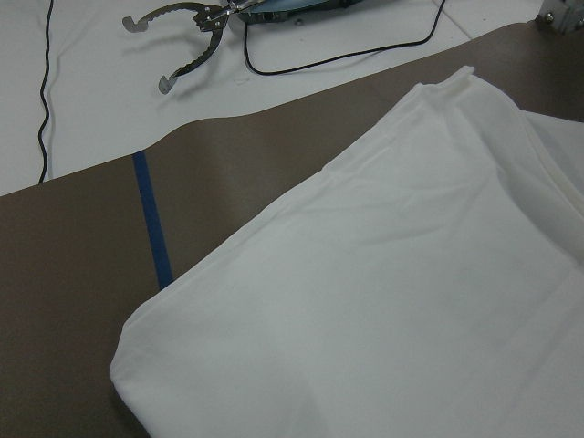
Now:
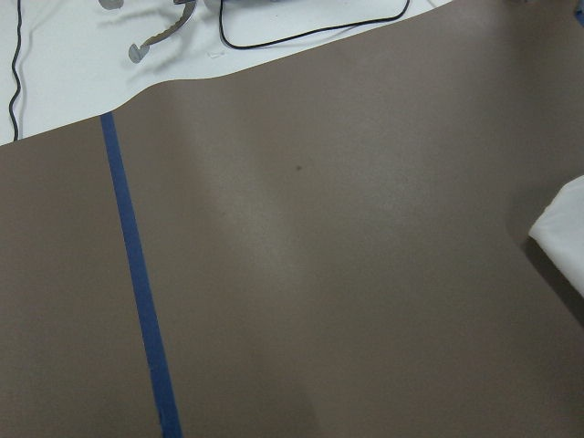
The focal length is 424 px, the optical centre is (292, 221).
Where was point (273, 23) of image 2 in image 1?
[298, 48]
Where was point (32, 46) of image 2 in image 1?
[60, 72]
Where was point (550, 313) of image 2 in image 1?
out of view
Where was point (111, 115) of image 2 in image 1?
[143, 154]
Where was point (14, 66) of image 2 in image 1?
[42, 92]
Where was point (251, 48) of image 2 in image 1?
[277, 74]
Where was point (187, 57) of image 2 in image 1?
[213, 83]
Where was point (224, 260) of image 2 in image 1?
[259, 311]
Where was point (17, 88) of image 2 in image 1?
[46, 116]
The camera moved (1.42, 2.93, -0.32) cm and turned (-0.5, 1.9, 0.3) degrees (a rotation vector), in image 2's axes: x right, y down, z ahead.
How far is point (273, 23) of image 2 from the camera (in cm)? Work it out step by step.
Match in image 1: (298, 48)
Lens distortion: small
Without the rotation = (298, 48) rotated by (0.5, -1.9, -0.3) degrees = (283, 44)
Disparity in y = 44 - 23 = 21 px
Pixels from centre = 44 - 221 = -177 px
Depth = (focal length * move down - pixels from centre * move ahead) / disparity = (424 * 2.93 - (-177) * (-0.32)) / 21 = (1242.32 - 56.64) / 21 = 1185.68 / 21 = 56.5 cm
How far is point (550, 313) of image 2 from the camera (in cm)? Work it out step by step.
Match in image 1: out of view, so can't triangulate
Depth by eye ~ 23.2 cm
